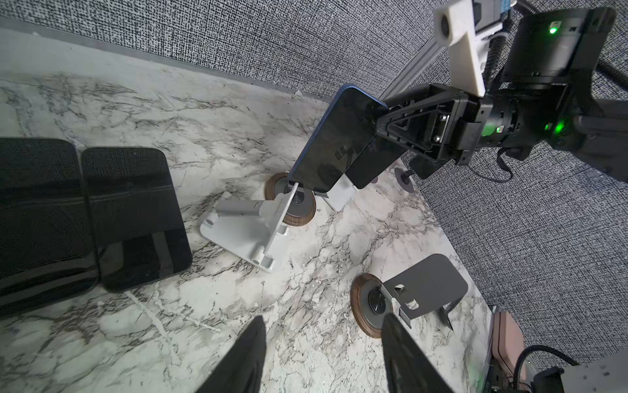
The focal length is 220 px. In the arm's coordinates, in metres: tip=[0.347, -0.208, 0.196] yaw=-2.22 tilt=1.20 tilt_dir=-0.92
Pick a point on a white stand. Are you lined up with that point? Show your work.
White stand: at (244, 234)
Spot straight below the gripper: (212, 358)
Error right in the image: about 0.002 m
Error up in the image: about 0.125 m
Image right, in the arm's axes = (cos(yaw), sin(yaw)) = (cos(-2.22), sin(-2.22)) = (-0.605, -0.797)
Image up, in the arm's axes = (-sin(yaw), cos(yaw)) = (0.797, -0.605)
Move = error right * image right + error up * image up = 0.002 * (-0.605, -0.797) + 0.125 * (0.797, -0.605) = (0.098, -0.077) m
Target = tip + move = (0.347, -0.208) + (0.098, -0.077) = (0.445, -0.285) m
Length of the move = sqrt(0.098^2 + (-0.077)^2) = 0.125 m
Lined up (within 0.02 m)? 0.125 >= 0.02, so no
